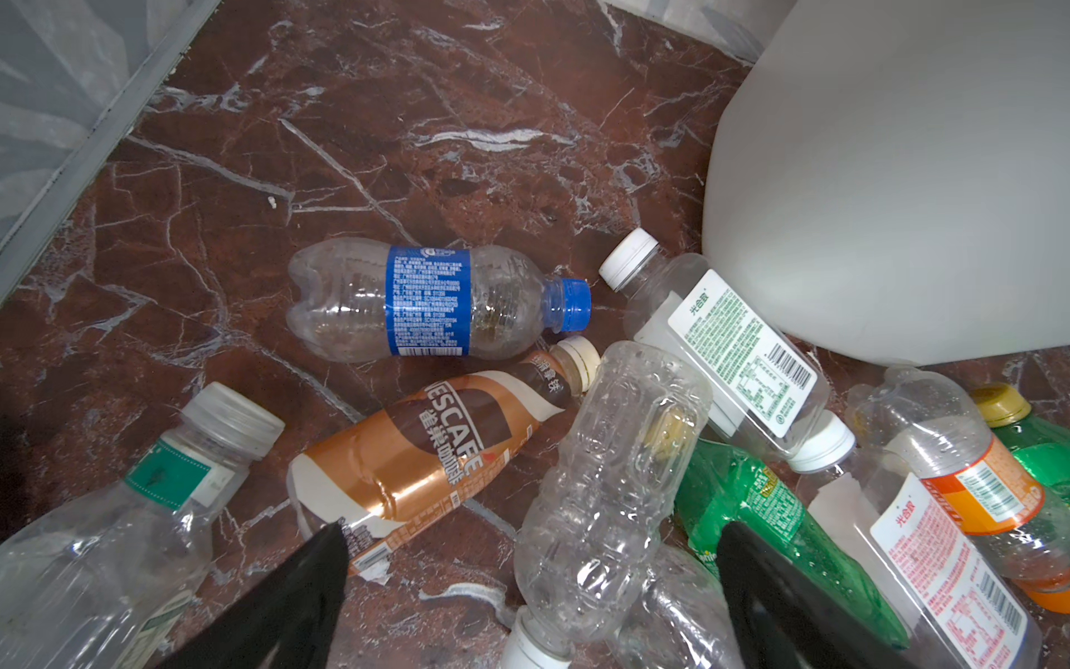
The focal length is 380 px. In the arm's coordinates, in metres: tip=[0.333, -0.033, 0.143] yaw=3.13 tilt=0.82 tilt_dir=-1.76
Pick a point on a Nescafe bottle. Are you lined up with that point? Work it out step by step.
Nescafe bottle: at (428, 457)
Spot straight below the gripper: (484, 508)
Gap right in the picture ≈ -0.030 m
Gap up in the picture ≈ 0.024 m
Picture right, in the arm's axes = (cos(yaw), sin(yaw)) = (cos(3.13), sin(3.13)) = (-1.000, 0.012)
Picture up, in the arm's axes = (-sin(yaw), cos(yaw)) = (-0.012, -1.000)
Move = gap right × picture right + gap up × picture up = -0.030 × (-1.000, 0.012) + 0.024 × (-0.012, -1.000) = (0.030, -0.024) m
Target = tip + move = (0.333, -0.033) + (0.030, -0.024) = (0.363, -0.057) m
Length of the move = √(0.030² + (-0.024)²) = 0.038 m
Lined up (within 0.02 m)? 0.038 ≥ 0.02, so no
